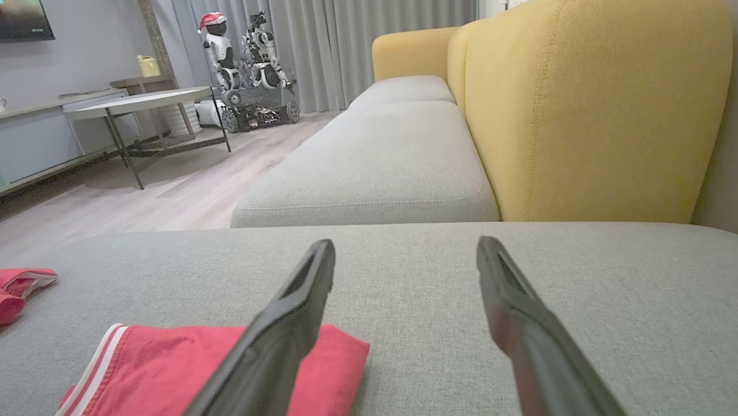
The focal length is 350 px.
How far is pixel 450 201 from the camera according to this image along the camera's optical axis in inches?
26.28

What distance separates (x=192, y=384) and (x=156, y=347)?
0.175 feet

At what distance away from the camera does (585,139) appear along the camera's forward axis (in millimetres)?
514

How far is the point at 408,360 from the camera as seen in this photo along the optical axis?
0.27 meters

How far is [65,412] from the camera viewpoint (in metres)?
0.25

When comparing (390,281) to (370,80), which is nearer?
(390,281)

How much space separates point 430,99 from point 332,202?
1.18 m

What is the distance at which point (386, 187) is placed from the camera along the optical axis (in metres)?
0.71

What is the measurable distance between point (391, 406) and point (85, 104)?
9.037 feet

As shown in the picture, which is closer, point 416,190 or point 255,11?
point 416,190

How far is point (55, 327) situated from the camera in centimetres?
38.5

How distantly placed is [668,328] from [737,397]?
0.219 ft

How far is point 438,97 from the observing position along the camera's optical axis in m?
1.75

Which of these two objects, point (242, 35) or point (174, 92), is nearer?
point (174, 92)

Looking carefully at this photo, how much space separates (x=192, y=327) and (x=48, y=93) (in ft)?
10.04

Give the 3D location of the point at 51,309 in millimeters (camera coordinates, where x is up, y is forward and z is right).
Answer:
(-117, 419, -364)

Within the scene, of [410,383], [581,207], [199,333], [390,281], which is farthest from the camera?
[581,207]

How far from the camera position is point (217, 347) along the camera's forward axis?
0.883 ft

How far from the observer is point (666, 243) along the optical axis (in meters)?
0.38

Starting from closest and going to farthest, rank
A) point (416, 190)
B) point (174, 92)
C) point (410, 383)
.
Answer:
1. point (410, 383)
2. point (416, 190)
3. point (174, 92)

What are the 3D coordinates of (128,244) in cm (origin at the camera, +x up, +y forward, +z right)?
(-5.8, 58.1, -37.7)

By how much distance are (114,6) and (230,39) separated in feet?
3.28

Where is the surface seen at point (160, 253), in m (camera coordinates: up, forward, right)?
(-0.064, 0.521, -0.294)
